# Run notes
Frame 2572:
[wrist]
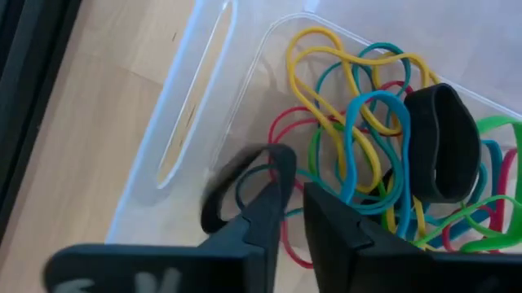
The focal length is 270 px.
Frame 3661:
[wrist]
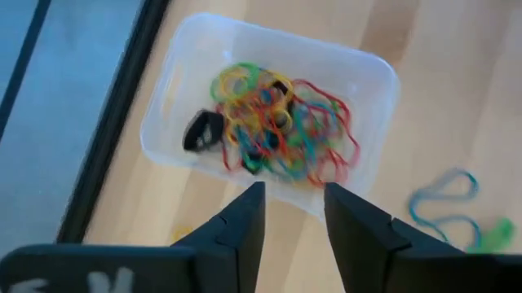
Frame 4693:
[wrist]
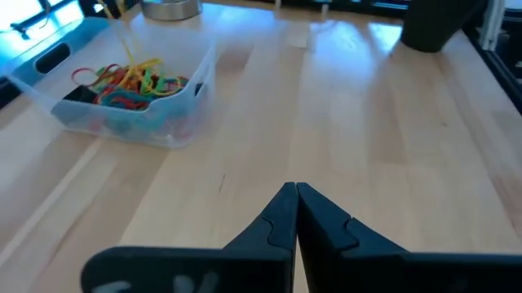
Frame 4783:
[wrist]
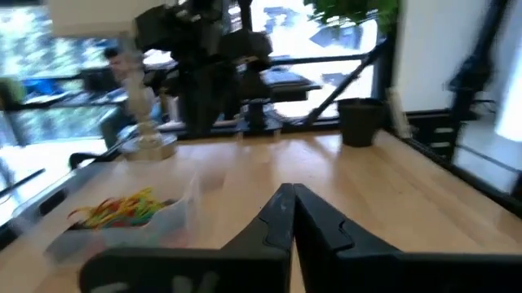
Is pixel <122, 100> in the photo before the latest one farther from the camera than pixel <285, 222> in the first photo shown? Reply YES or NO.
YES

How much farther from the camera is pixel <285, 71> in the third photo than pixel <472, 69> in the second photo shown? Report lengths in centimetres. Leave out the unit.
15.0

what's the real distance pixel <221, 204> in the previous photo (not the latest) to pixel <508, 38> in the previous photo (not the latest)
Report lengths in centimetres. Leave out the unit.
71.2

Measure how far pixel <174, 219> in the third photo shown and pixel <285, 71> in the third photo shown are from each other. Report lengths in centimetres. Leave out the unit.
28.9

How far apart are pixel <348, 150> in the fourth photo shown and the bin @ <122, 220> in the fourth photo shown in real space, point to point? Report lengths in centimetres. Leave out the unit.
48.0

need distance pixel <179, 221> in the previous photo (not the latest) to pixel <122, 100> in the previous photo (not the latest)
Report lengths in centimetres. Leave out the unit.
16.4

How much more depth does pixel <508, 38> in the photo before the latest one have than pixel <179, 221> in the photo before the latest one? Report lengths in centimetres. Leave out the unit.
31.3

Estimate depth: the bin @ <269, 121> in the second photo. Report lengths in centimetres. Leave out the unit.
26.5

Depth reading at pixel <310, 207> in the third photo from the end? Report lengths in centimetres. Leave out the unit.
28.6

